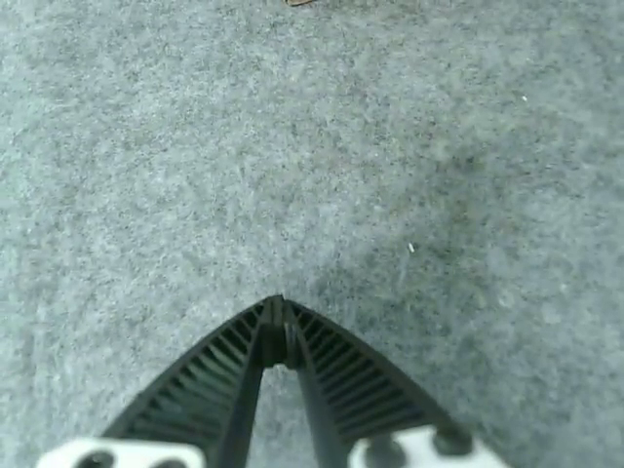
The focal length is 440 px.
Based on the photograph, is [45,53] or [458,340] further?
[45,53]

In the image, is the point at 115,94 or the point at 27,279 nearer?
the point at 27,279

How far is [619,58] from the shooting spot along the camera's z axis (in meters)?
0.186

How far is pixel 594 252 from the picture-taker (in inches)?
6.28

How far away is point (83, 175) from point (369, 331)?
0.140m

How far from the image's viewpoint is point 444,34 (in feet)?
0.658

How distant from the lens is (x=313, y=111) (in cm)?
19.3

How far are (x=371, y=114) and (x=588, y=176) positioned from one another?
8.8 centimetres

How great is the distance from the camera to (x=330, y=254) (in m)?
0.169

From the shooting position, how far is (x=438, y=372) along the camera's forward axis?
0.495ft

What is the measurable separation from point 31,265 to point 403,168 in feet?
0.516

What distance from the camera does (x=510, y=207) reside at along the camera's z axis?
16.9 cm

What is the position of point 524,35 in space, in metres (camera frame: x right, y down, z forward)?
(0.094, -0.088, 0.195)

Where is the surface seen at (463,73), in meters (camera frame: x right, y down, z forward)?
(0.066, -0.070, 0.192)

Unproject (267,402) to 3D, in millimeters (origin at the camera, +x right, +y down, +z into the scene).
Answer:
(-15, 58, 153)

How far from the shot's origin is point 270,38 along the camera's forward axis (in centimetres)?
21.1

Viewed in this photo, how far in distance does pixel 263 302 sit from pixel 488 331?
8.2 cm

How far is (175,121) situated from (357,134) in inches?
3.25

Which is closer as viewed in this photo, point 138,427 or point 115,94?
point 138,427

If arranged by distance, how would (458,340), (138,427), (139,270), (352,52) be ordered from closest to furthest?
(138,427)
(458,340)
(139,270)
(352,52)

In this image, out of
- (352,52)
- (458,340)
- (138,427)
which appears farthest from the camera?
(352,52)

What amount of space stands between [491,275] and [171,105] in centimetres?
15.5

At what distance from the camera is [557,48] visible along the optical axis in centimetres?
19.1
